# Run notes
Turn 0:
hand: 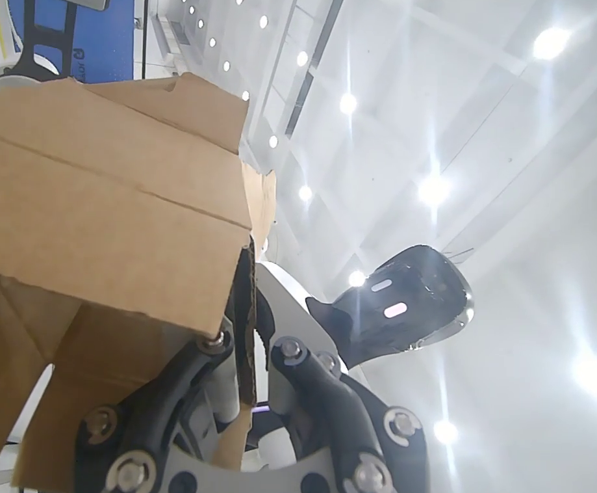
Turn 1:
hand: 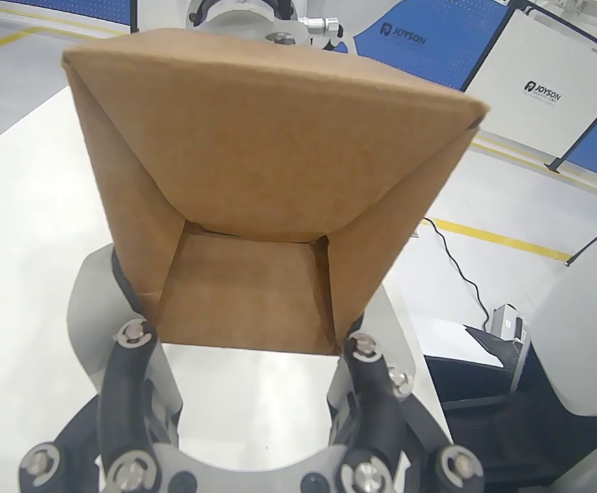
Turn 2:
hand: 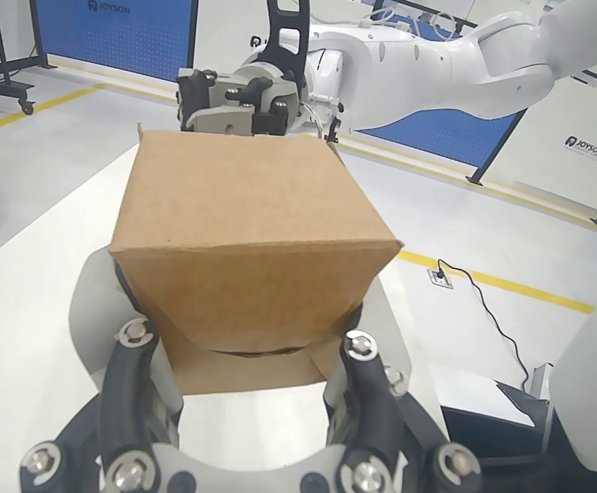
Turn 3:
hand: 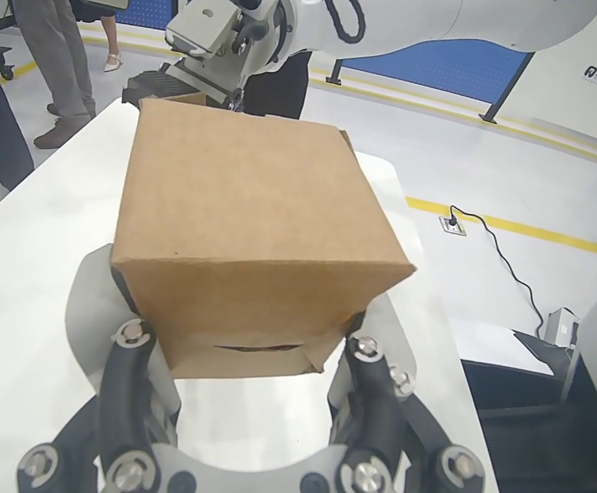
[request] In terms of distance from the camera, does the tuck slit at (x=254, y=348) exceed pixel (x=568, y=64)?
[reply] no
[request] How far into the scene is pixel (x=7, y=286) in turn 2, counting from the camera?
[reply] Its depth is about 0.31 meters.
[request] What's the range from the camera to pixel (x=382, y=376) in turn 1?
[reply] It's roughly 0.09 meters from the lens.
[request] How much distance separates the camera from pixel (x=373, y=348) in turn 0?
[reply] Depth: 0.58 meters.
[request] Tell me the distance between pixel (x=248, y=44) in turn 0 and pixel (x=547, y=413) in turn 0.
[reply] Roughly 6.62 meters in a straight line.
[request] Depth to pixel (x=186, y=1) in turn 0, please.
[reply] About 6.02 meters from the camera.
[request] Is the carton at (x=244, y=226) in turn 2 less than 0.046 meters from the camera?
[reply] no
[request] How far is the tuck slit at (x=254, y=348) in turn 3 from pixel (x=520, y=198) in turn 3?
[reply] I get 2.51 meters.
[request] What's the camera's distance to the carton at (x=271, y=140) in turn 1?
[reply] Roughly 0.07 meters.
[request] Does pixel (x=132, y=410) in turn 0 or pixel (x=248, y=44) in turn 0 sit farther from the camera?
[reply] Pixel (x=248, y=44) in turn 0, I'd say.
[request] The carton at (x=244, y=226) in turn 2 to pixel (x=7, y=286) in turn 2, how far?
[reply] Around 0.40 meters, point to point.
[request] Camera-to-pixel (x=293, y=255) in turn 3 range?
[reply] About 0.08 meters.
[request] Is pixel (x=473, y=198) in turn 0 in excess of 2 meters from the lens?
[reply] yes
